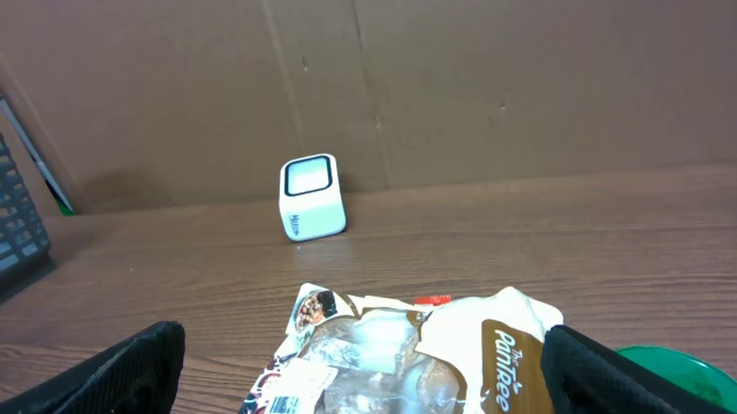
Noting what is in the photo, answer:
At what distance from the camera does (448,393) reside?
0.214 m

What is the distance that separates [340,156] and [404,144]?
0.385ft

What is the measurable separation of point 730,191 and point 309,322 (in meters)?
0.509

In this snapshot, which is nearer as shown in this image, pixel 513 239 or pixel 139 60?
pixel 513 239

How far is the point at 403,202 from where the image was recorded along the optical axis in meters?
0.589

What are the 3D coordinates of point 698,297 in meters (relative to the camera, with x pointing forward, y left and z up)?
(0.311, -0.281, -0.077)

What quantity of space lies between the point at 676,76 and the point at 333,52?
1.518ft

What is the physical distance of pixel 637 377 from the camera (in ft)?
0.215

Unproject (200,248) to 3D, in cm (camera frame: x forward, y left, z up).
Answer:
(59.1, 26.1, -6.9)

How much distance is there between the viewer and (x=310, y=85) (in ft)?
2.001

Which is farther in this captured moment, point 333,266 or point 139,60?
point 139,60

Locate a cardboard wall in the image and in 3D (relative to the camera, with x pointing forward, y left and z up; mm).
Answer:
(462,93), at (550, -143, 165)

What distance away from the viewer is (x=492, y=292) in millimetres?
367

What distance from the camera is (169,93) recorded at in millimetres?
693

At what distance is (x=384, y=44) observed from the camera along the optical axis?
0.548m

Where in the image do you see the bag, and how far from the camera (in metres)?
[416,357], 0.257 metres

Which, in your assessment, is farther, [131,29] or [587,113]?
[131,29]

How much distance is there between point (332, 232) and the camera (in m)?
0.538

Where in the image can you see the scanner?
[311, 197]

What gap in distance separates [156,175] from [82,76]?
9.10 inches
